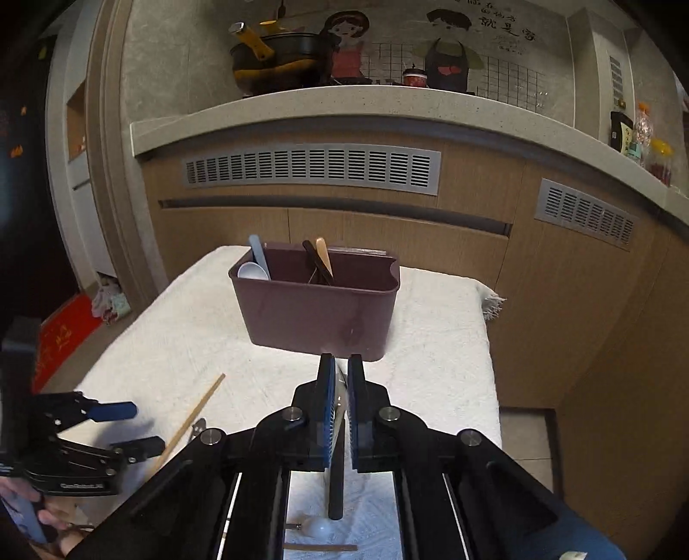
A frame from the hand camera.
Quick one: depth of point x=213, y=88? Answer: About 70.2 centimeters
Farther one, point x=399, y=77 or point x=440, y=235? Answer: Point x=399, y=77
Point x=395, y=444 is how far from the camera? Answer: About 6.7 centimeters
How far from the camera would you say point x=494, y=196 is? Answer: About 39.0 centimeters
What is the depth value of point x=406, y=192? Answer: About 44.0 centimeters
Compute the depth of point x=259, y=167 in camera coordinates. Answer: About 48.4 centimeters
